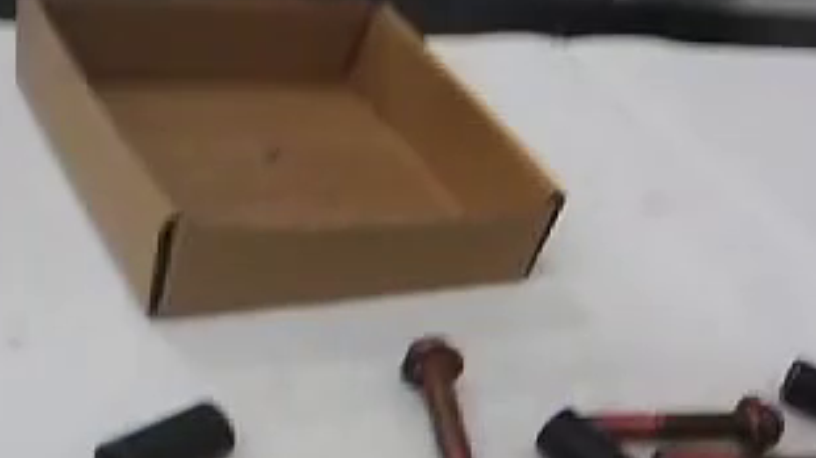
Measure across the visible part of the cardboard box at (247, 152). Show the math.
Real size ≈ 16.8 cm
Endpoints: (56, 152), (527, 152)
Apparent size = 527 − 56 = 471 px
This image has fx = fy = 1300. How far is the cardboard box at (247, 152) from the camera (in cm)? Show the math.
Depth = focal length × real size / apparent size = 1300 × 16.8 / 471 = 46.4 cm
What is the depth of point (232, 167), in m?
0.49
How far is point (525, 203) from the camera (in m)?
0.48
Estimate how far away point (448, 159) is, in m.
0.52
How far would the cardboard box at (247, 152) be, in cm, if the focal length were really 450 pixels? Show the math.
Depth = focal length × real size / apparent size = 450 × 16.8 / 471 = 16.1 cm
